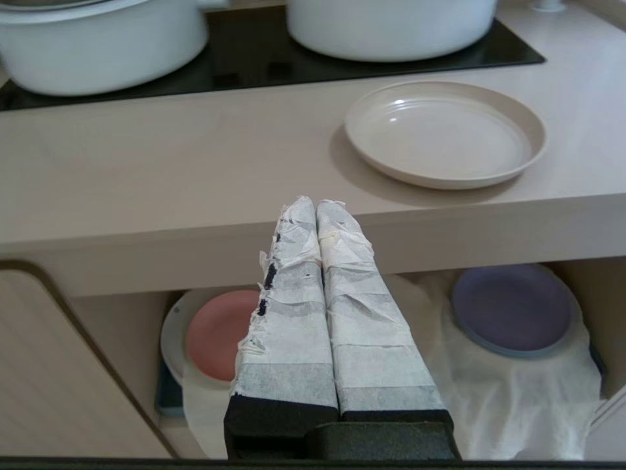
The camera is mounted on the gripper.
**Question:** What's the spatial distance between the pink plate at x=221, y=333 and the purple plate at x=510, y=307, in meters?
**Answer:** 0.546

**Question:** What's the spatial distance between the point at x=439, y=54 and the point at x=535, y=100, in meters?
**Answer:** 0.149

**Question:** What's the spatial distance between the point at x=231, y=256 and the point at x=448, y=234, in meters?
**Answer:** 0.215

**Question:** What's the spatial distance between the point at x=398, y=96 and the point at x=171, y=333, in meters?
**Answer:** 0.579

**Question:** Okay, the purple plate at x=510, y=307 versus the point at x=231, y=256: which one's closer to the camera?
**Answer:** point at x=231, y=256

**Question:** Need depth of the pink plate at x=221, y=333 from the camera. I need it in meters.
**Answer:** 0.799

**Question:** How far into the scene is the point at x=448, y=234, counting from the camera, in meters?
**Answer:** 0.427

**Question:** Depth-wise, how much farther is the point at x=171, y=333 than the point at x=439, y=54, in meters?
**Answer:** 0.175

